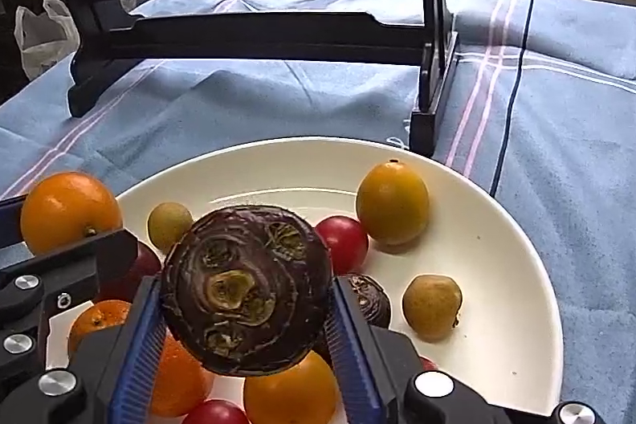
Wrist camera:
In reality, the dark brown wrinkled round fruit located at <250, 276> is 4.0 centimeters wide.
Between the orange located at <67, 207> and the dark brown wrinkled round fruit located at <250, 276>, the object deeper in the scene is the orange.
